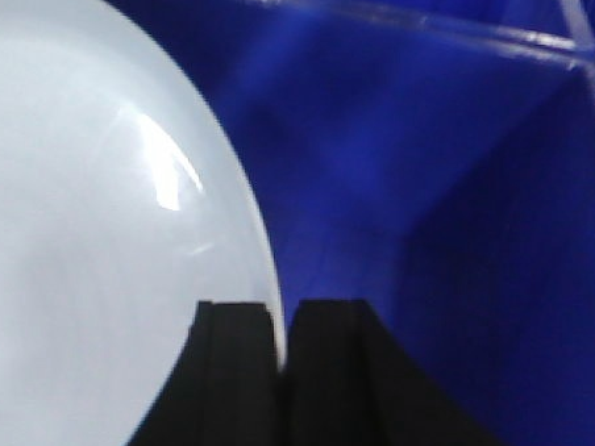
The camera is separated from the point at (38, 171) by 0.15 meters.
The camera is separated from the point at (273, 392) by 0.09 meters.
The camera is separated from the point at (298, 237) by 0.50 meters.
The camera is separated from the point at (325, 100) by 0.47 meters.
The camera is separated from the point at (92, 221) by 0.15 meters.
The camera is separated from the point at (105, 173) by 0.15 meters.
